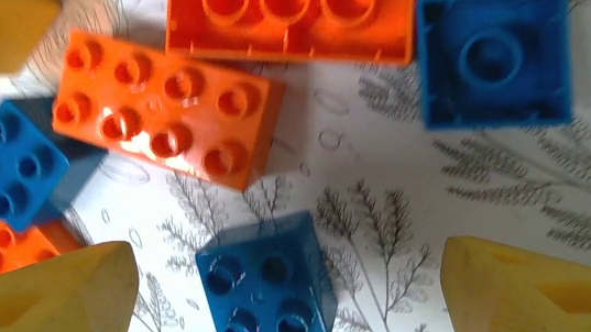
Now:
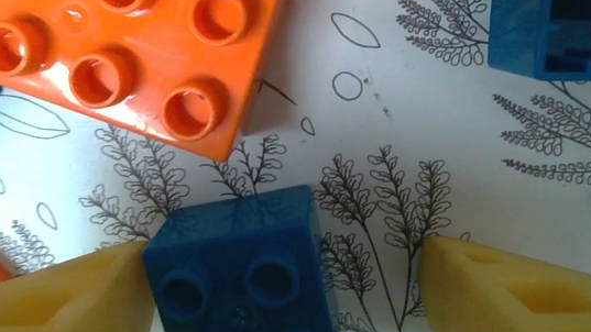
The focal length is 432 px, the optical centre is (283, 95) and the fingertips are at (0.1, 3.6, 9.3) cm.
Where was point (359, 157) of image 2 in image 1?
[342, 189]
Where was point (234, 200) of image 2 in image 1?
[259, 224]
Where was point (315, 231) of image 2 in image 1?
[315, 245]
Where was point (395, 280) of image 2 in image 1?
[377, 282]
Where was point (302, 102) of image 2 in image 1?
[299, 153]
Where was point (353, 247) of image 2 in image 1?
[344, 257]
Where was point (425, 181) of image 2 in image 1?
[391, 205]
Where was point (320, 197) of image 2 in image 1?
[317, 219]
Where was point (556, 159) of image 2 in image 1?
[485, 186]
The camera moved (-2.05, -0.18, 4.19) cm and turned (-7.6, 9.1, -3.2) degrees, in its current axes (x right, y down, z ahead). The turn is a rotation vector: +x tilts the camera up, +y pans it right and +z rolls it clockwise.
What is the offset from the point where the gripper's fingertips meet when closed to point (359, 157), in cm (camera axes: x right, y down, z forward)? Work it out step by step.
Same point in image 1: (342, 189)
Lens distortion: small
Corrected for the turn = (342, 189) rotated by (7.6, -9.1, 3.2) degrees = (269, 131)
Parallax in x = 269 − 359 = -90 px
Pixels from centre = 269 − 283 = -14 px
Depth = (focal length × move right − pixels from centre × move ahead) ÷ parallax = (432 × (-2.05) − (-14) × 4.19) ÷ (-90) = (-885.6 − (-58.66)) ÷ (-90) = -826.94 ÷ (-90) = 9.2 cm
Right of the camera = (x − centre x) × depth ÷ focal length = (359 − 283) × 9.2 ÷ 432 = 1.6 cm
Down from the camera = (y − centre y) × depth ÷ focal length = (157 − 95) × 9.2 ÷ 432 = 1.3 cm
From the fingertips = (right, down, depth) − fingertips = (1.6, 1.3, 9.2) − (0.1, 3.6, 9.3) = (1.5, -2.3, -0.1) cm
Between the fingers? no
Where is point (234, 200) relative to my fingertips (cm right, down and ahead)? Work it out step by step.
Same point in image 1: (259, 224)
Lens distortion: small
Corrected for the turn = (259, 224) rotated by (7.6, -9.1, 3.2) degrees = (185, 162)
Parallax in x = 185 − 234 = -49 px
Pixels from centre = 185 − 283 = -98 px
Depth = (focal length × move right − pixels from centre × move ahead) ÷ parallax = (432 × (-2.05) − (-98) × 4.19) ÷ (-49) = (-885.6 − (-410.62)) ÷ (-49) = -474.98 ÷ (-49) = 9.7 cm
Right of the camera = (x − centre x) × depth ÷ focal length = (234 − 283) × 9.7 ÷ 432 = -1.1 cm
Down from the camera = (y − centre y) × depth ÷ focal length = (200 − 95) × 9.7 ÷ 432 = 2.4 cm
From the fingertips = (right, down, depth) − fingertips = (-1.1, 2.4, 9.7) − (0.1, 3.6, 9.3) = (-1.2, -1.2, 0.4) cm
Between the fingers? maybe
